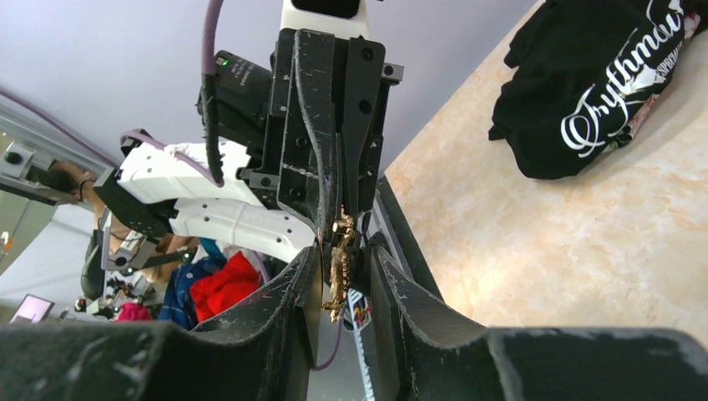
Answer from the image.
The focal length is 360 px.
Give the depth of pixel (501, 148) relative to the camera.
528 millimeters
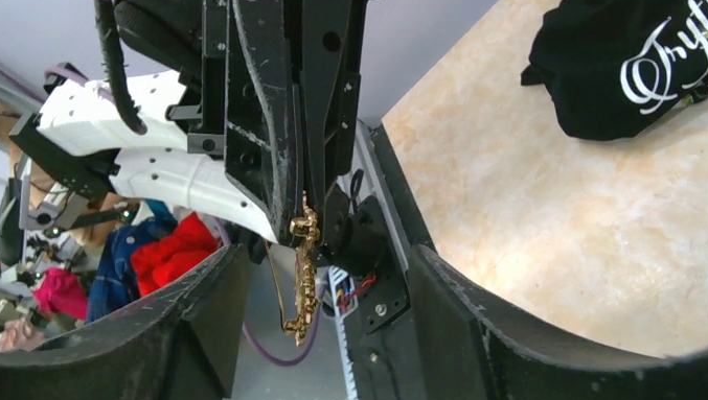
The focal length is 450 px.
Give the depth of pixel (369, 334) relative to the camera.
531 millimeters
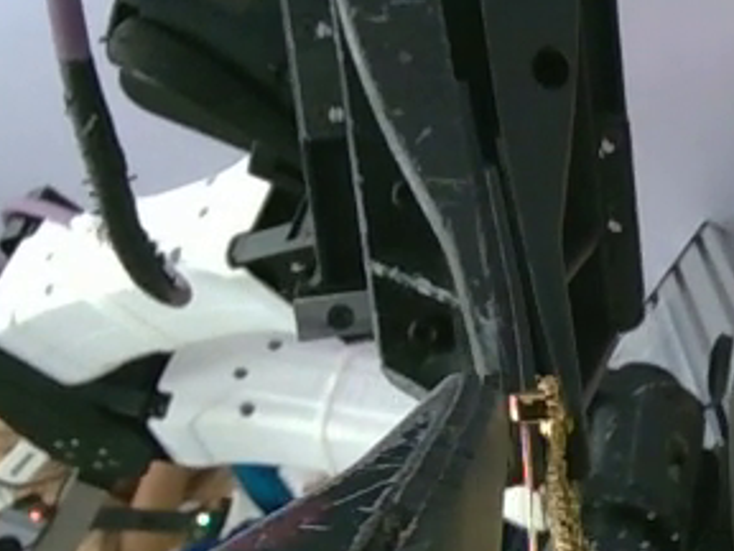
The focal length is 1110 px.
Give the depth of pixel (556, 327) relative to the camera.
184 millimeters
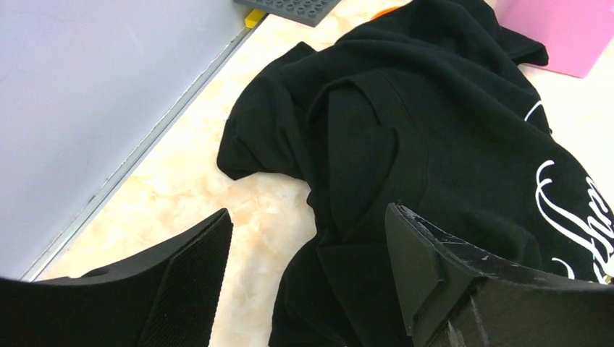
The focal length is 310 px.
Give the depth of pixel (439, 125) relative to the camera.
215 millimeters
